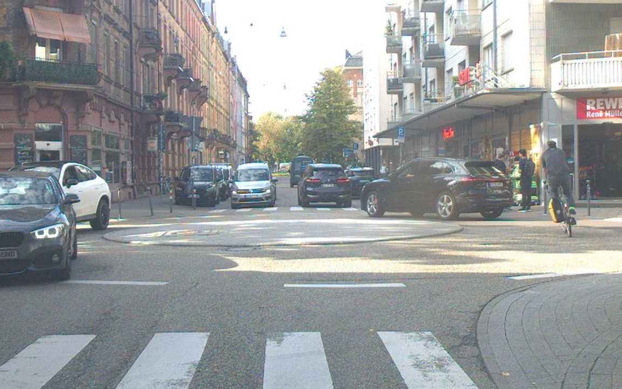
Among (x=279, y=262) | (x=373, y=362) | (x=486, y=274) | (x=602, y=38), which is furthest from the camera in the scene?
(x=602, y=38)

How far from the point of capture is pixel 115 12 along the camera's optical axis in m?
40.9

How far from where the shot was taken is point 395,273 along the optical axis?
38.8 feet

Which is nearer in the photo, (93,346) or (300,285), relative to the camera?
(93,346)

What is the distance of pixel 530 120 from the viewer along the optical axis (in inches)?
1166

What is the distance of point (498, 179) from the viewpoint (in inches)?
876

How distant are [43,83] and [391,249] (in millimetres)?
21608

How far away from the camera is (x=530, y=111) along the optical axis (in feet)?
96.8

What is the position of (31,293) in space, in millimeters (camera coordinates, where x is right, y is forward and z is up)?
(-3343, 10497, -1124)

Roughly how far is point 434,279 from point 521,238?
576cm

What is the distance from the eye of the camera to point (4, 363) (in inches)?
266

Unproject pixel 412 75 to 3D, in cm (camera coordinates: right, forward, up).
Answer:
(624, 5303, 697)

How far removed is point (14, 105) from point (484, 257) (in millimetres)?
23824

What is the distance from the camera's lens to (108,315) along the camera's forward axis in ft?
29.0

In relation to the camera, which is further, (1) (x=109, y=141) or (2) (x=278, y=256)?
(1) (x=109, y=141)

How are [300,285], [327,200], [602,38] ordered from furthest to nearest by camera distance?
[327,200]
[602,38]
[300,285]

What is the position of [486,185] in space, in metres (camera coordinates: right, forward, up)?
(4.48, 22.04, 0.21)

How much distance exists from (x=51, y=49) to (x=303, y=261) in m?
23.7

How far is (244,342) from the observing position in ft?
24.3

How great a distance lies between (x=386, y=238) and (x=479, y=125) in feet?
72.8

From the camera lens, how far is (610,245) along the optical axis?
14875 millimetres

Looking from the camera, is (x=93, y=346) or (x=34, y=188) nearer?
(x=93, y=346)

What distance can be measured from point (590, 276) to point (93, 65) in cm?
2905
